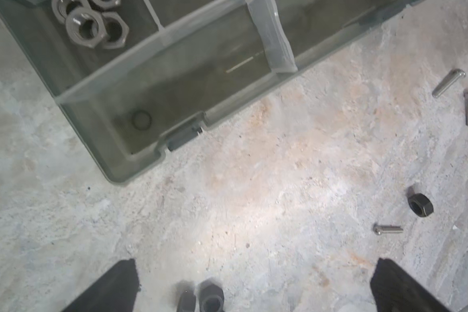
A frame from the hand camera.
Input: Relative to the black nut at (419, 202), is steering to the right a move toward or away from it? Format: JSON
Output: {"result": "toward"}
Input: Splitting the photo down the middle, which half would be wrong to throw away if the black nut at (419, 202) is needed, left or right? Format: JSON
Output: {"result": "right"}
